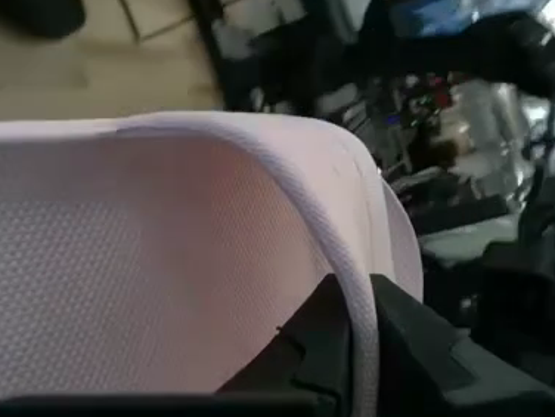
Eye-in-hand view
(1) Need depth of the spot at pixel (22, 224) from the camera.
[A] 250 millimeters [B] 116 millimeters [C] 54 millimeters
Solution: B
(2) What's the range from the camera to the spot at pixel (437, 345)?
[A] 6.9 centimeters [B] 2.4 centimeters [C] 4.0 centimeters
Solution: A
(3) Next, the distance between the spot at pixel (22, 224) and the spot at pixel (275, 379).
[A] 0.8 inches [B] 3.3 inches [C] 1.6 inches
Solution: B
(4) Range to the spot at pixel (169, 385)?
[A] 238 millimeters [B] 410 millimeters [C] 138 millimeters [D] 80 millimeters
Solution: C
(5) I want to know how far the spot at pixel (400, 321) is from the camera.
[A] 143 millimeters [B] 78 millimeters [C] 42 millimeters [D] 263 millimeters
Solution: B
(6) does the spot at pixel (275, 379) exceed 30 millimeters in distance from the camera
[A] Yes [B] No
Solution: A
